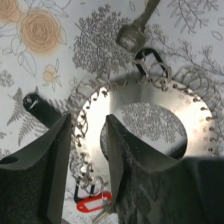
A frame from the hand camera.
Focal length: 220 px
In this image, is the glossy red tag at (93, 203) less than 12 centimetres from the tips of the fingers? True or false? False
